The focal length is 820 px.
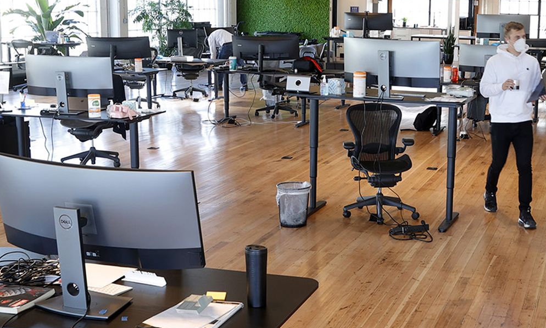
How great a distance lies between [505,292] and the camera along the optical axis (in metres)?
4.83

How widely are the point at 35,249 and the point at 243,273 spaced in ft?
2.33

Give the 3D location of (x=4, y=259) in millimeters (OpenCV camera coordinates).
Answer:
(-992, 355, 3177)

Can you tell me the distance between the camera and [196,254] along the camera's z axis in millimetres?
2649

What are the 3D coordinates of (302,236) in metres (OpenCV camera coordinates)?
(0.22, 0.53, 6.05)

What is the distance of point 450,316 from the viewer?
14.7 feet

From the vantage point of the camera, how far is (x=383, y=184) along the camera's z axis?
616 cm

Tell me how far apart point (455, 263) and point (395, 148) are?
4.32ft

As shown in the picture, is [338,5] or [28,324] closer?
[28,324]

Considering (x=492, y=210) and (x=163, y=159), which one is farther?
(x=163, y=159)

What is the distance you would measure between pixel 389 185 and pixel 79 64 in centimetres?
292

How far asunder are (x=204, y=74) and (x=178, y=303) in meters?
14.9

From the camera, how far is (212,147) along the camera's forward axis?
31.6 ft

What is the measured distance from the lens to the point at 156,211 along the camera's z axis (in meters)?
2.57

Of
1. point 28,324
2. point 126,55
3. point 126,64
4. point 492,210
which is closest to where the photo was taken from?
point 28,324

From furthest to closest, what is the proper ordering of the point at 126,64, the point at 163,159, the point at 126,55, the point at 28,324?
1. the point at 126,64
2. the point at 126,55
3. the point at 163,159
4. the point at 28,324

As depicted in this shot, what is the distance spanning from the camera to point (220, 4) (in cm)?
2255

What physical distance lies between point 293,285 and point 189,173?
64 centimetres

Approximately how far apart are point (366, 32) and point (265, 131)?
2256 mm

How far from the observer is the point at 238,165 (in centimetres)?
865

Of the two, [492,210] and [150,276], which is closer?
[150,276]

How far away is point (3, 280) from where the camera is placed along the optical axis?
2928mm

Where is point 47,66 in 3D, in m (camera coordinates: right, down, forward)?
(-1.93, -0.84, 7.33)
